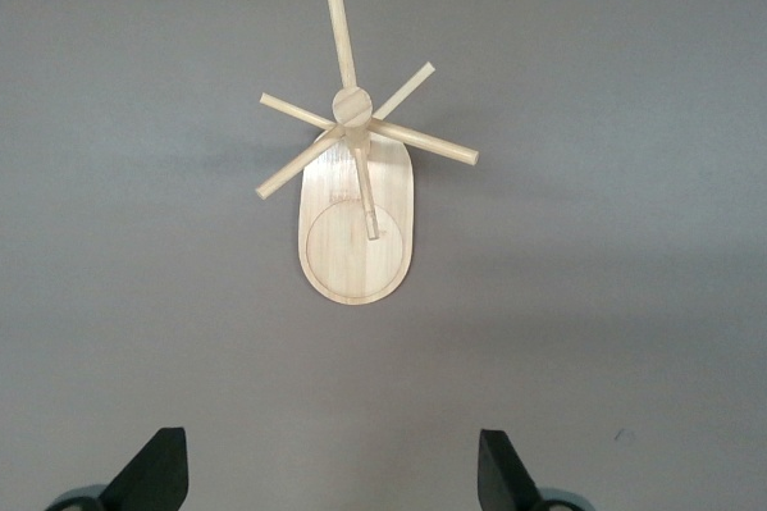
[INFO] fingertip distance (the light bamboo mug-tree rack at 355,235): 0.450 m.
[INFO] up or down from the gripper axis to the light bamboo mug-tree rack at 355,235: Up.
